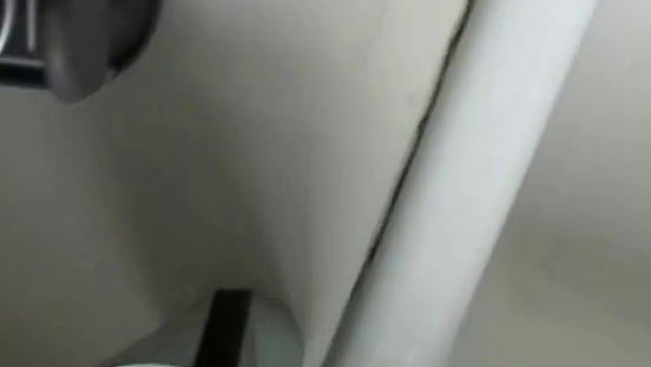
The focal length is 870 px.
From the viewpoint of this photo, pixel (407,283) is 36.6 cm away.
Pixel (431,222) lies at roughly 36.0 cm from the camera.
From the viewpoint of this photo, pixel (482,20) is 34.4 cm away.
